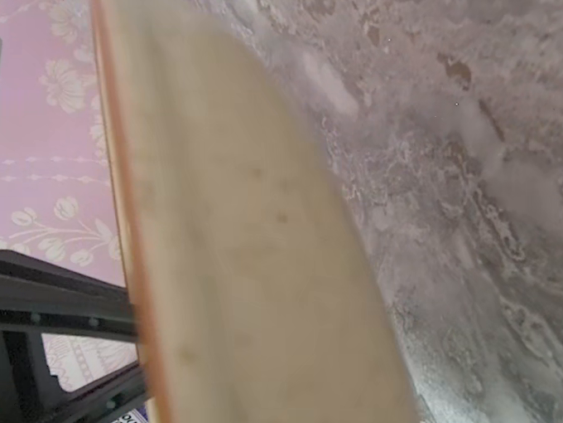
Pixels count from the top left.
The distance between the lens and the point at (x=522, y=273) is 12.6 centimeters.
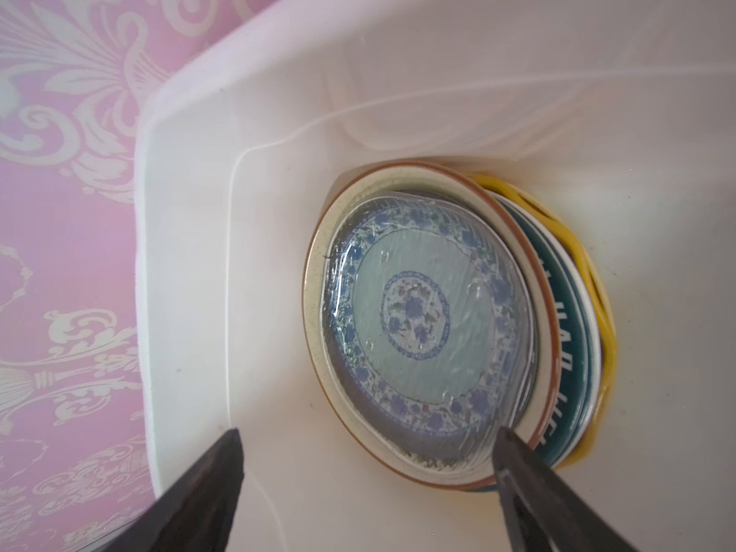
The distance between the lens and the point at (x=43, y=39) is 15.1 centimeters.
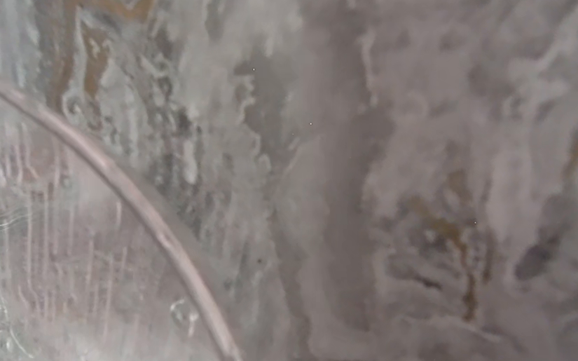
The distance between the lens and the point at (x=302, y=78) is 7.2 centimeters.
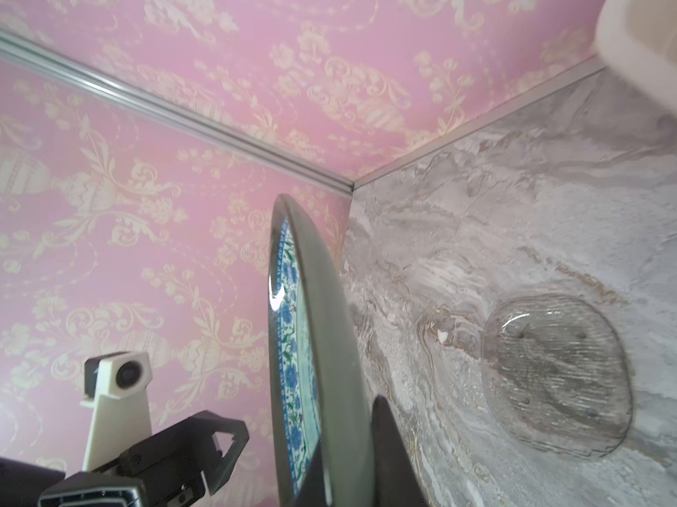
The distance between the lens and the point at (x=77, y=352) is 62.4 centimeters.
